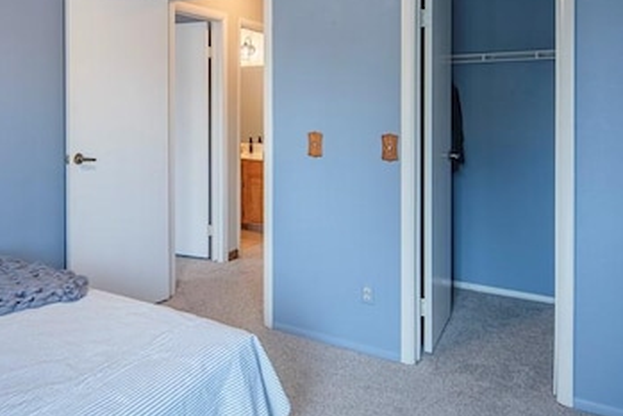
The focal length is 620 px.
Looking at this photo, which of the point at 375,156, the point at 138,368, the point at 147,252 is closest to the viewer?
the point at 138,368

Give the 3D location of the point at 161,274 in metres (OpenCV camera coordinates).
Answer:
(-0.99, 0.44, 4.01)

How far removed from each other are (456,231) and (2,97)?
3195mm

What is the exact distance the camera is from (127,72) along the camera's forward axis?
363 cm

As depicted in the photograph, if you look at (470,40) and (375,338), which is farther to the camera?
(470,40)

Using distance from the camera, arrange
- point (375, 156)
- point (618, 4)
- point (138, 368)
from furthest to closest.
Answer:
1. point (375, 156)
2. point (618, 4)
3. point (138, 368)

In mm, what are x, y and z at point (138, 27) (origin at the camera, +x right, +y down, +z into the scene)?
(-1050, -1094, 3679)

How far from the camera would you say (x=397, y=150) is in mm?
3197

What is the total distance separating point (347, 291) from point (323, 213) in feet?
1.45

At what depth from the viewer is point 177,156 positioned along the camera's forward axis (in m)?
5.46

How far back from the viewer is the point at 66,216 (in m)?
3.38

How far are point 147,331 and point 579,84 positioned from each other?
2.03 metres

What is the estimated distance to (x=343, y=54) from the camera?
3.30 m

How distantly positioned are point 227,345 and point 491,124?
10.5 feet

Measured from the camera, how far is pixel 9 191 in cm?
308

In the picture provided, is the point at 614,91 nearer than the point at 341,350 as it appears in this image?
Yes

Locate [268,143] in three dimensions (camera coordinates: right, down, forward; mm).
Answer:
(-251, -363, 3535)

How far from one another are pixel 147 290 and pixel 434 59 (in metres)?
2.18

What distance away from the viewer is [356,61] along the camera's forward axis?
10.8ft

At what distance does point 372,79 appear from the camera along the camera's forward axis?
3.25 metres

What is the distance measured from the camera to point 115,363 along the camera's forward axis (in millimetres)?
1622

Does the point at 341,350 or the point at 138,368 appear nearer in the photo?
the point at 138,368

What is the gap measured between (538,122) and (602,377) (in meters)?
2.03
